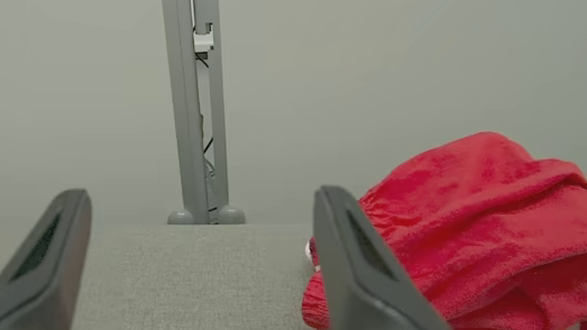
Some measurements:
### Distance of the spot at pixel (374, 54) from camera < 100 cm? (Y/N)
Y.

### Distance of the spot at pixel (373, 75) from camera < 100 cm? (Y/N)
Y.

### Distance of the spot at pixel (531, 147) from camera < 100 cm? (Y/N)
Y.

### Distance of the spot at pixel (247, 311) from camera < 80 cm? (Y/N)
Y.

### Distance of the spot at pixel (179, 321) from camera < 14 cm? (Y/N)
N.

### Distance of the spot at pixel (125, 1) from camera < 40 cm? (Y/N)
N.

